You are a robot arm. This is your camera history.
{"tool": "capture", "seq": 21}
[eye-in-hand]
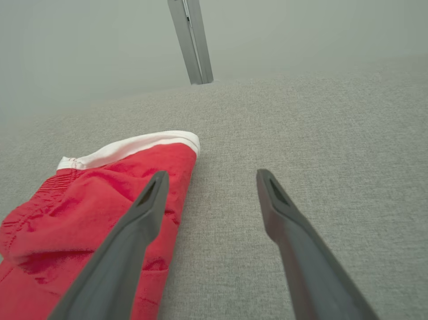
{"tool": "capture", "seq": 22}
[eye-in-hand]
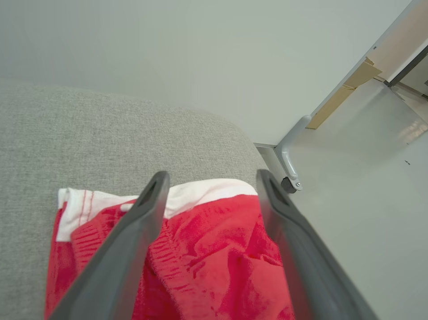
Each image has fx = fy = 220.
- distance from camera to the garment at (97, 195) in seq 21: 6 inches
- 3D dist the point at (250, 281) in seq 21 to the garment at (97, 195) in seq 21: 5 inches
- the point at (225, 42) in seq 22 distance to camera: 20 inches
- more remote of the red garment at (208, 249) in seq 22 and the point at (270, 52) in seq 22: the point at (270, 52) in seq 22
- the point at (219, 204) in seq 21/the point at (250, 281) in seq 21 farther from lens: the point at (219, 204) in seq 21
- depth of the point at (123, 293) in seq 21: 2 inches
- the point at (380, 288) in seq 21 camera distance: 5 inches
